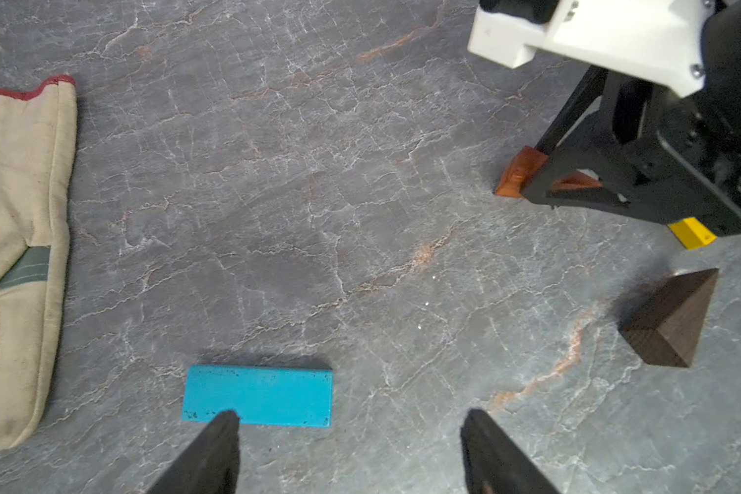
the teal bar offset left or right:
left: 0.044 meters
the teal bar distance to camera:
0.202 meters
